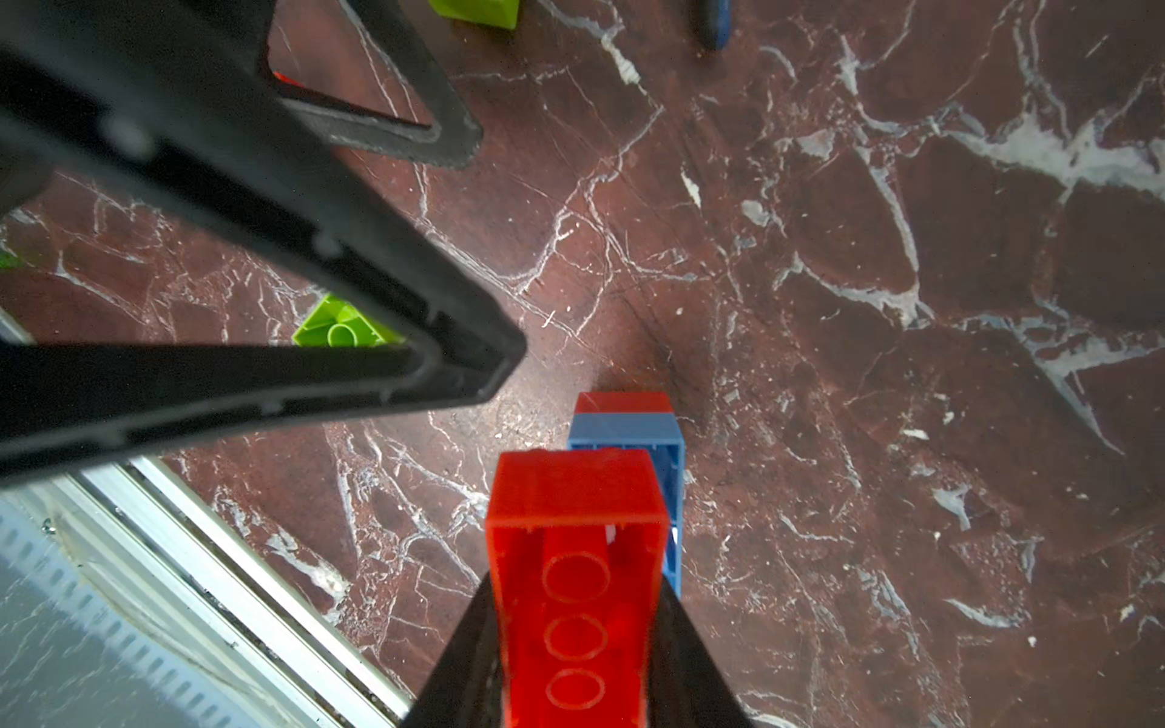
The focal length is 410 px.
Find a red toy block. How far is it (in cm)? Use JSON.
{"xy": [576, 519], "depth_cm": 7.0}
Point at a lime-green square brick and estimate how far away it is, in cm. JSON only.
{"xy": [337, 324], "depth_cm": 17.5}
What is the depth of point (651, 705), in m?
0.082
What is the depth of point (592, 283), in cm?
18.2
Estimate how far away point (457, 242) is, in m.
0.184
